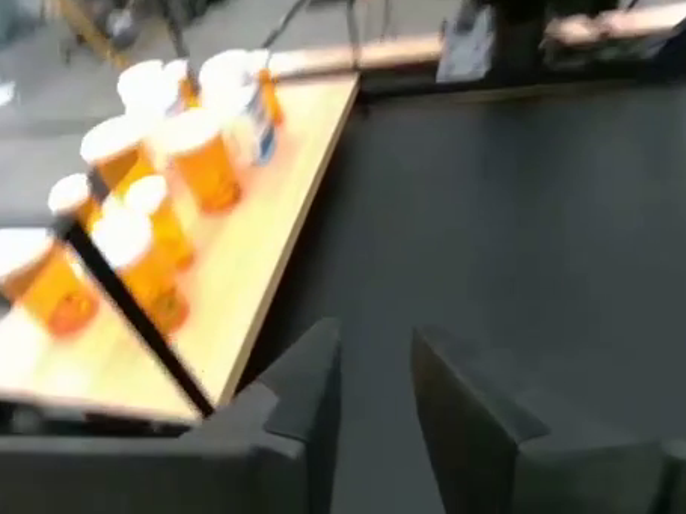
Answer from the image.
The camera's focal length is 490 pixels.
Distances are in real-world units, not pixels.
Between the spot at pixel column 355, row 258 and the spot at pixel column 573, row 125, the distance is 9.6 inches.
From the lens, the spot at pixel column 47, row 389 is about 11.2 inches away.
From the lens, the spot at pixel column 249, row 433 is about 2.3 inches away.
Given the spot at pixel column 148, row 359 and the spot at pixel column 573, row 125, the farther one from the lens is the spot at pixel column 573, row 125.
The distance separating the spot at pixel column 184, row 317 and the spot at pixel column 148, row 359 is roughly 1.3 inches.
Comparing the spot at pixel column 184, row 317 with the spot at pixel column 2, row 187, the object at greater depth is the spot at pixel column 2, row 187.
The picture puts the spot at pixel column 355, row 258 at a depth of 15.0 inches.
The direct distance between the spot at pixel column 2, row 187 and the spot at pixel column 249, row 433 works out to 120.0 inches.
